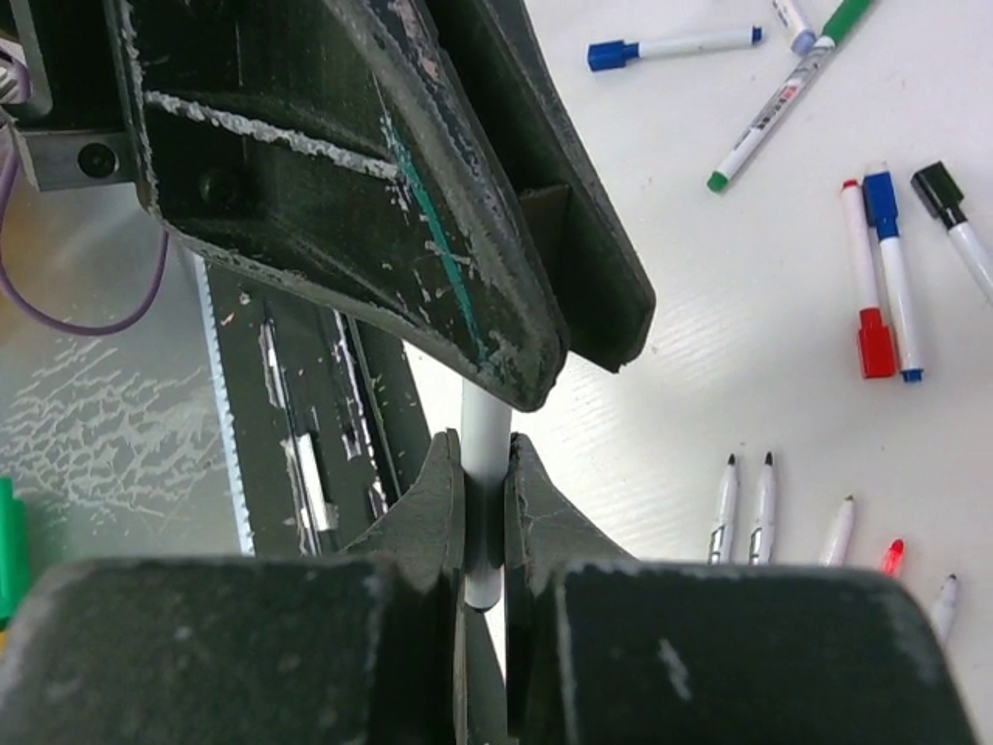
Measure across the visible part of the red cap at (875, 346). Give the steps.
Real span ≈ 3.3 cm
Opposite edges: (870, 310), (880, 377)
Apparent span = sqrt((880 - 870)^2 + (377 - 310)^2) = 68 px
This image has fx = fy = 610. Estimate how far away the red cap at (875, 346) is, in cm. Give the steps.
Depth = focal length * real span / apparent span = 610 * 3.3 / 68 = 29.6 cm
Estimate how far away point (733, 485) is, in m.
0.308
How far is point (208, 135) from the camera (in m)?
0.097
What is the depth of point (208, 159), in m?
0.100
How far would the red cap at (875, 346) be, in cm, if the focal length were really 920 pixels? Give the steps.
Depth = focal length * real span / apparent span = 920 * 3.3 / 68 = 44.6 cm
